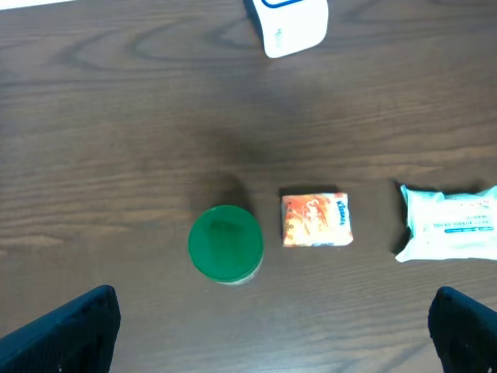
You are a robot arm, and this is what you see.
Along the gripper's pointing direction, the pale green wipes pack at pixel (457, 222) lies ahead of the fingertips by 237 mm.
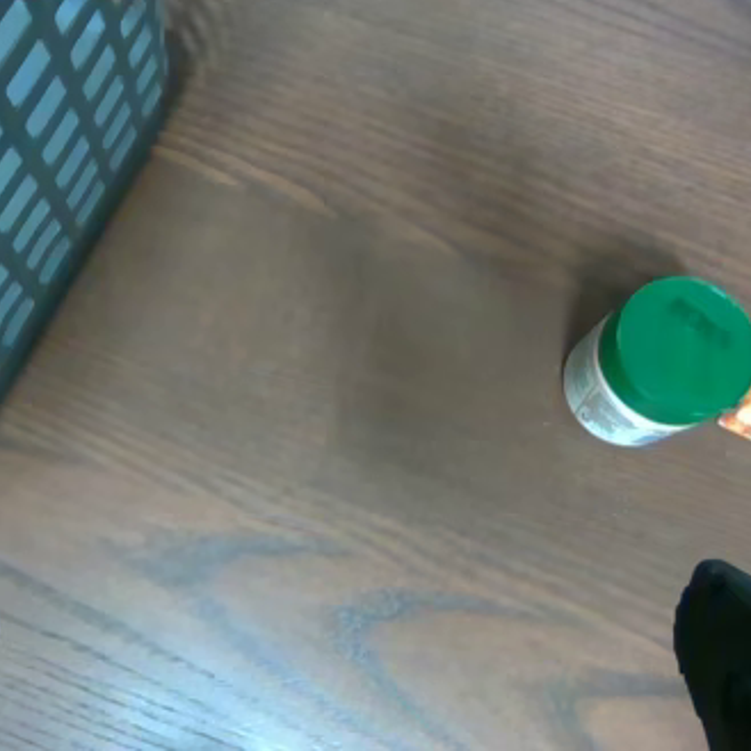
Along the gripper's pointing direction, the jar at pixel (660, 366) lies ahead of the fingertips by 222 mm.
